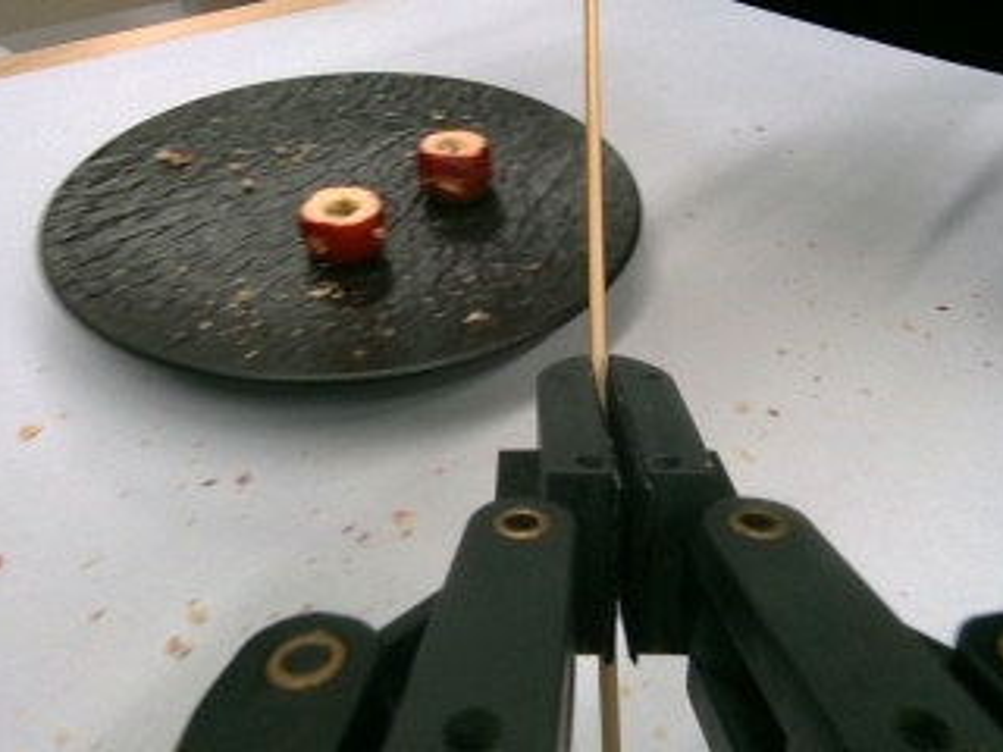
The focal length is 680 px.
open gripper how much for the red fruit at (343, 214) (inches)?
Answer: 1
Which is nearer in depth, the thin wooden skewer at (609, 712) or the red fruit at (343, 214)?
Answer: thin wooden skewer
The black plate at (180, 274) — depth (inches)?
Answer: 9
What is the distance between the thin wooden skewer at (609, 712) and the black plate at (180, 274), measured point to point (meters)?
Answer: 0.20
